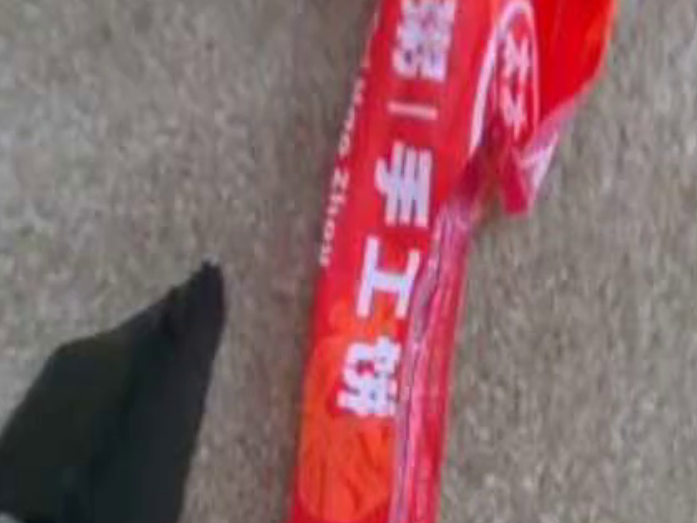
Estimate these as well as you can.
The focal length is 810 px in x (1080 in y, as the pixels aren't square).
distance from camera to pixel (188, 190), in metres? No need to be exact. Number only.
0.19

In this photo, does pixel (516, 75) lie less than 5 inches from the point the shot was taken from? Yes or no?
no

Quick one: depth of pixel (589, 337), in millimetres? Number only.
220

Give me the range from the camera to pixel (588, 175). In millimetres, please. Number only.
222

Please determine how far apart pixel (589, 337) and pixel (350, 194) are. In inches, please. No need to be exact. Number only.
3

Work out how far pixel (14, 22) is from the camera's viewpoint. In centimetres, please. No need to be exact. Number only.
18

